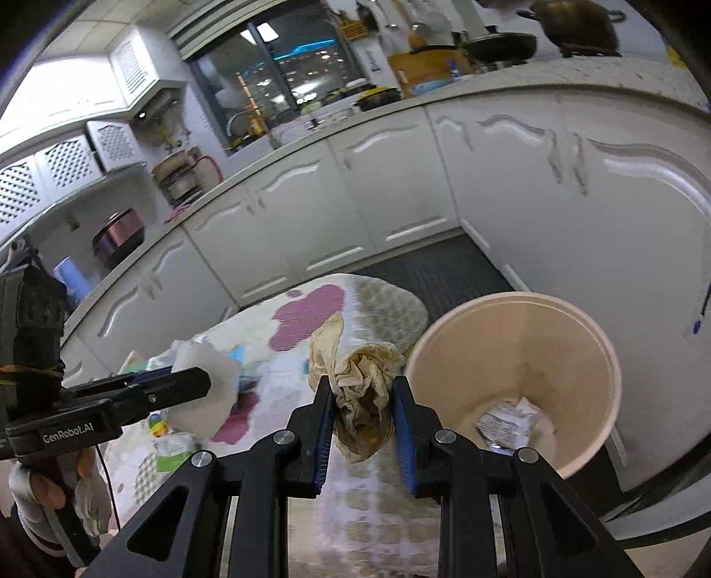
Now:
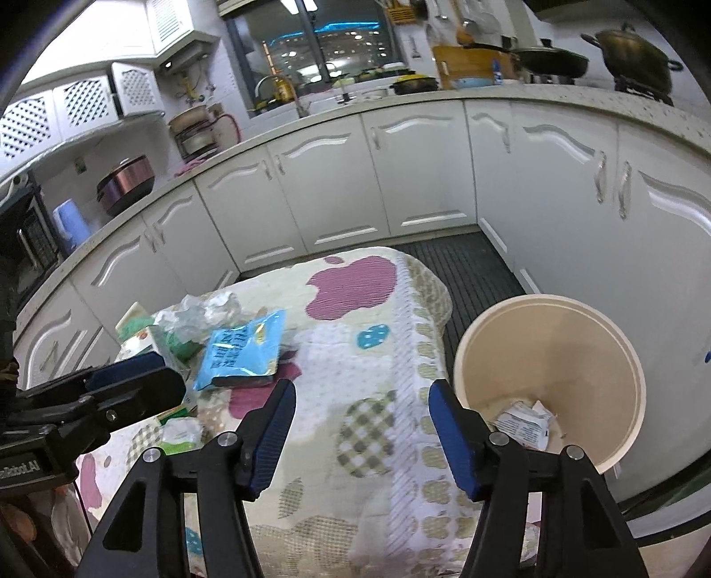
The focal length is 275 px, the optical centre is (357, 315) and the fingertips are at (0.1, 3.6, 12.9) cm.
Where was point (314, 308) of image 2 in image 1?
[276, 340]
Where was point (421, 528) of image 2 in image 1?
[344, 531]
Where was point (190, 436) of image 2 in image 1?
[185, 447]
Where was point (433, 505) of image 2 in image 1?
[354, 511]
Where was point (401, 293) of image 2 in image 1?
[347, 317]
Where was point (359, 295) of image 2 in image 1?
[313, 323]
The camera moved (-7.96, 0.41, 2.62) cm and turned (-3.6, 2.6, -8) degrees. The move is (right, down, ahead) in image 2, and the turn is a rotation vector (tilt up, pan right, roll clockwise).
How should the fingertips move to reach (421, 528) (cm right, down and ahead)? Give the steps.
In image 1: (344, 531)
Lens distortion: too large to triangulate
Estimated depth: about 13.8 cm
Right of the camera: about 4.2 cm
Down from the camera: about 14.1 cm
From the fingertips = (right, down, depth) - fingertips = (4.2, 14.1, 13.8) - (0.1, 3.6, 12.9) = (4.1, 10.5, 0.9) cm
Is that point where the fingertips would close? no
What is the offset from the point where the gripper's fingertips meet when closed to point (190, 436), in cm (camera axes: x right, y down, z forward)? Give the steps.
In image 1: (185, 447)
Lens distortion: too large to triangulate
Estimated depth: about 20.9 cm
Right of the camera: about -16.0 cm
Down from the camera: about 11.6 cm
From the fingertips = (right, down, depth) - fingertips = (-16.0, 11.6, 20.9) - (0.1, 3.6, 12.9) = (-16.1, 8.0, 8.0) cm
Is that point where the fingertips would close? no
